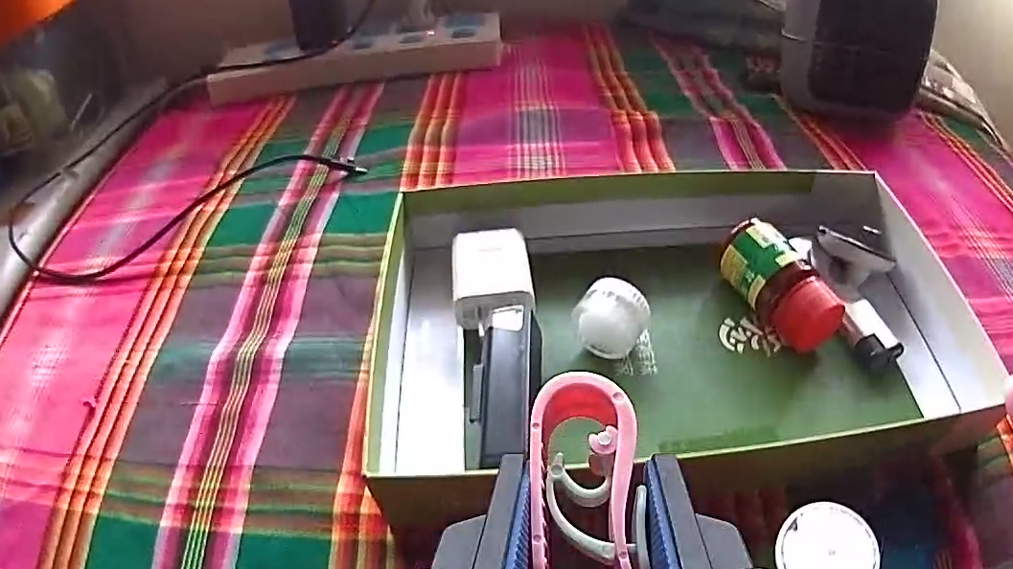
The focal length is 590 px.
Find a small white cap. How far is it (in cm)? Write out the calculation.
Position in the image: (610, 318)
Edges: (587, 351), (634, 286)
Apparent size = √((634 − 587)² + (351 − 286)²) = 80 px
Actual size ≈ 3.1 cm
Distance = focal length × actual size ÷ apparent size = 590 × 3.1 ÷ 80 = 22.9 cm
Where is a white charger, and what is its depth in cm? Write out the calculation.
Position in the image: (491, 275)
Edges: (453, 281), (530, 270)
Apparent size = √((530 − 453)² + (281 − 270)²) = 78 px
Actual size ≈ 3.2 cm
Distance = focal length × actual size ÷ apparent size = 590 × 3.2 ÷ 78 = 24.2 cm
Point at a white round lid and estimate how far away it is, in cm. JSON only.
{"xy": [826, 553], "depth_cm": 15.2}
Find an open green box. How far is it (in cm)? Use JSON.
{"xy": [954, 332], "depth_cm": 22.6}
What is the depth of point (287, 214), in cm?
30.0
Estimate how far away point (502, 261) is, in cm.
24.3
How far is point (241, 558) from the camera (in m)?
0.170
